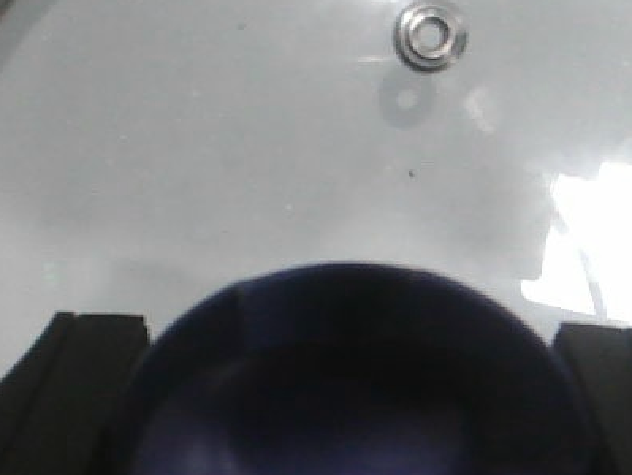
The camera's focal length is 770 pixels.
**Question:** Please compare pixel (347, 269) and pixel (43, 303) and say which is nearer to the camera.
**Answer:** pixel (347, 269)

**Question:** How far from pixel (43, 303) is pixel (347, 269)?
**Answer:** 3.5 in

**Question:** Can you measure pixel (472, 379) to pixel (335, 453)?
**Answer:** 0.7 in

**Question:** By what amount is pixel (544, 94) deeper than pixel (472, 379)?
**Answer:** 1.8 in

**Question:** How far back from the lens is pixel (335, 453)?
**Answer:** 3.7 in

